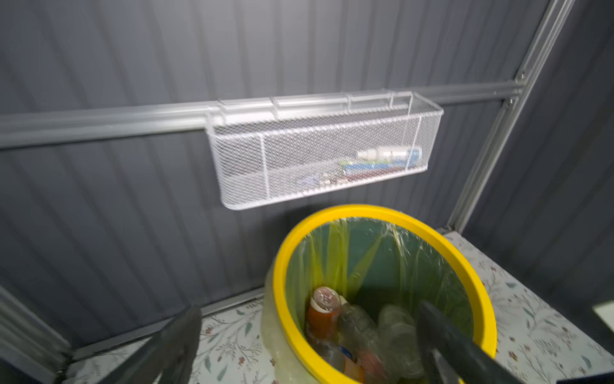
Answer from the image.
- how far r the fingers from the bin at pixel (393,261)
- approx 36.0 cm
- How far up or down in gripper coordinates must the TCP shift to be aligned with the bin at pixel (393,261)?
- down: 20.4 cm
